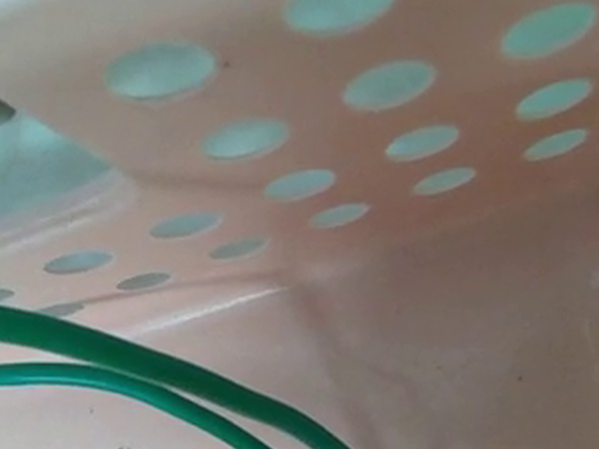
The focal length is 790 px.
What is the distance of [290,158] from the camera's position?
83mm

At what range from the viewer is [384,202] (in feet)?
0.337

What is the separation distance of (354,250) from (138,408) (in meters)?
0.046

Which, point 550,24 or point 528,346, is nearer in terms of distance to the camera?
point 550,24

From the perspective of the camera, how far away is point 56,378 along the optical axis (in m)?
0.116

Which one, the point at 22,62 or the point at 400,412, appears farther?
the point at 400,412

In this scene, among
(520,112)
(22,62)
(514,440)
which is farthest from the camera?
(514,440)

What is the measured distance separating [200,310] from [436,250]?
0.128 ft

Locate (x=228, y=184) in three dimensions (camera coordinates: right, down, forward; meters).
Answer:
(-0.007, -0.004, 0.085)

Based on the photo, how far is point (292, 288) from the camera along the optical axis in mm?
126

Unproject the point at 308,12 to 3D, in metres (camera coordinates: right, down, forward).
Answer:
(0.001, -0.015, 0.059)

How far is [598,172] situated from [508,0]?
5.6cm

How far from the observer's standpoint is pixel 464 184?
0.103 metres

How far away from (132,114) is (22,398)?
0.089 metres

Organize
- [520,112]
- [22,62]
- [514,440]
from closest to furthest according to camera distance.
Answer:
[22,62]
[520,112]
[514,440]

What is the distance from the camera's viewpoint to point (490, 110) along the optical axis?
0.082 metres

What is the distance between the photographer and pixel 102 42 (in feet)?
0.189

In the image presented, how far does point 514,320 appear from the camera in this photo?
114 mm

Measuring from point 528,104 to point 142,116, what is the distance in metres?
0.040

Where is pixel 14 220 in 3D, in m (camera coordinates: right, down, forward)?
(-0.028, 0.000, 0.081)

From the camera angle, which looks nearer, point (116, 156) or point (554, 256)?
point (116, 156)

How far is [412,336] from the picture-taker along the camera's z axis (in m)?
0.119

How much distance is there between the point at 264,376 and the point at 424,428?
0.027 metres
